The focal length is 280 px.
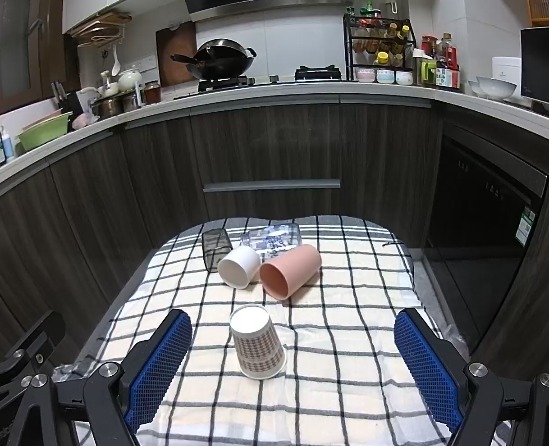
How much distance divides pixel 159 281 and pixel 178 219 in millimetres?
781

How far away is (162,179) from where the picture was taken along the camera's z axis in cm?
119.5

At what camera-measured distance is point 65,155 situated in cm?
78.8

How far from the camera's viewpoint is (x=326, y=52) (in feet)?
4.245

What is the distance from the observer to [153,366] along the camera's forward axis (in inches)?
3.03

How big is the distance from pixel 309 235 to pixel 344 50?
1.183 meters

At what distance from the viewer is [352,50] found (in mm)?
1120

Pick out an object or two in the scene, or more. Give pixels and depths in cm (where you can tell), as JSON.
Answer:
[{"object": "pink cup", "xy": [289, 271], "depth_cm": 45.6}, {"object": "dark tinted glass", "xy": [215, 247]}, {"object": "white cup", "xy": [239, 267], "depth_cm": 49.2}, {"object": "tabletop stand dark wood cabinets", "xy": [271, 147], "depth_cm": 105.8}, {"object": "paper cup", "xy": [258, 343], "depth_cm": 31.3}]

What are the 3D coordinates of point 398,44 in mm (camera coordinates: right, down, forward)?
(591, -894, 1065)

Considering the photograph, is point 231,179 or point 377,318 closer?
point 377,318

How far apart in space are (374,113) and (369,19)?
0.589m

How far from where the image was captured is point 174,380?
13.48 inches

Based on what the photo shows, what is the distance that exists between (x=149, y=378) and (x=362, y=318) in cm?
40.6

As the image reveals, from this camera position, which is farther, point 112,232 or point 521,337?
point 112,232

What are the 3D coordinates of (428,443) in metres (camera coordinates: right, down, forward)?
(0.178, 0.260, 0.211)

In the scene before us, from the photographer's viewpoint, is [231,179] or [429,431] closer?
[429,431]

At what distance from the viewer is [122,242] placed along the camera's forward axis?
1.156 m

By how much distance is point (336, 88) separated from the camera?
0.889 metres
